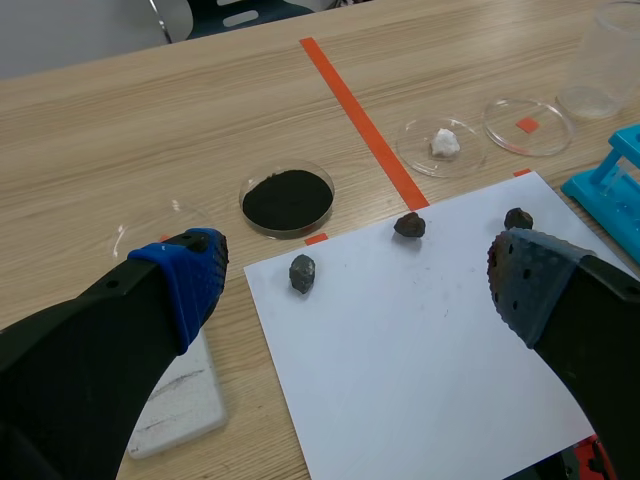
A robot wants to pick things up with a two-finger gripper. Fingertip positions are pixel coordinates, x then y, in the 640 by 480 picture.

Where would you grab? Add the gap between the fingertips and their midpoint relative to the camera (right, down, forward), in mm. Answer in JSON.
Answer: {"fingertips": [[280, 268], [325, 286]], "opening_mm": 41, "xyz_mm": [-17, 25, 321]}

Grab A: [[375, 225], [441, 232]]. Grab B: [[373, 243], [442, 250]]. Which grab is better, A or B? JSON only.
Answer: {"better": "A", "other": "misses"}

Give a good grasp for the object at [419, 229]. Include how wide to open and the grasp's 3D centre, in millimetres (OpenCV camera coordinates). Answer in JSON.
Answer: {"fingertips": [[383, 223], [436, 235]], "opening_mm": 47, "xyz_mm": [76, -16, 347]}

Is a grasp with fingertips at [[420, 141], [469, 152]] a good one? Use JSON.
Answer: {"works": true}

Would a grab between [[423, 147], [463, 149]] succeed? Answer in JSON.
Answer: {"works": true}

